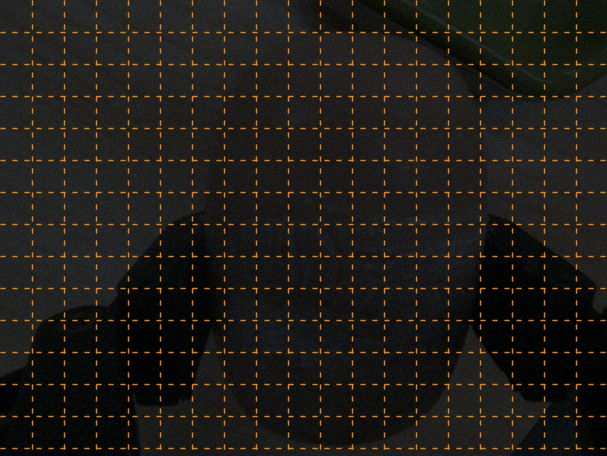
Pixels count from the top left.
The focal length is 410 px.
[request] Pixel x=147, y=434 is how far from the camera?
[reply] 18.4 cm
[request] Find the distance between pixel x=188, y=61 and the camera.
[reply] 13.4 cm
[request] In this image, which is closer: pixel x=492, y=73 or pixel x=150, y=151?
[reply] pixel x=492, y=73
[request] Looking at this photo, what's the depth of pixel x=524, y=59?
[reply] 10.4 cm
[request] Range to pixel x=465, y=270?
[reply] 7.8 cm
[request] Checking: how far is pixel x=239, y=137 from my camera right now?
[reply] 7.0 cm
